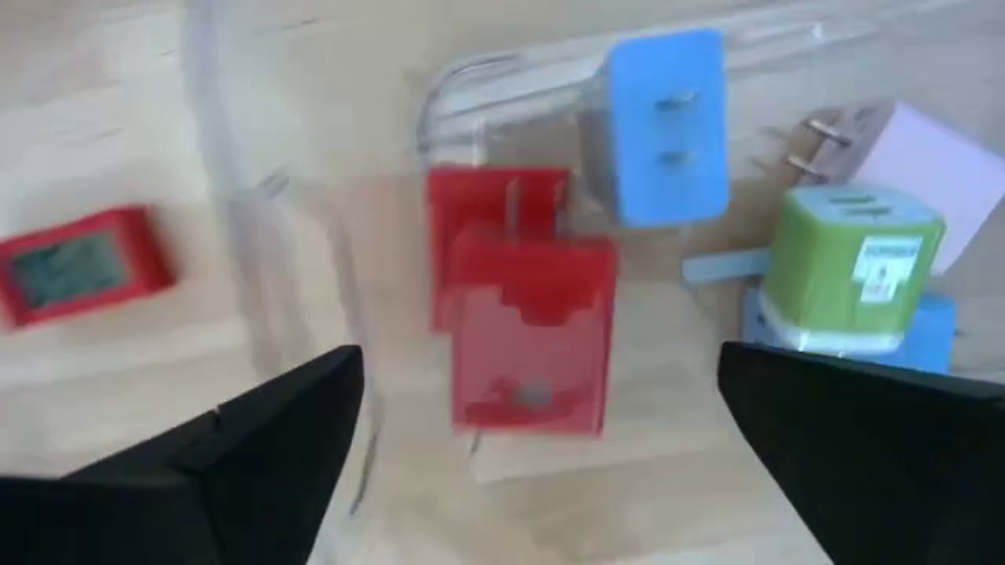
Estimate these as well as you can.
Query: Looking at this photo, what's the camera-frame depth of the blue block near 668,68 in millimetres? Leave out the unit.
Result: 123
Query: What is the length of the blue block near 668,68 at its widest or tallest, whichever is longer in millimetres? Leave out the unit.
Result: 46
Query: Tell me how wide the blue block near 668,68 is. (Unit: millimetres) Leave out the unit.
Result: 29
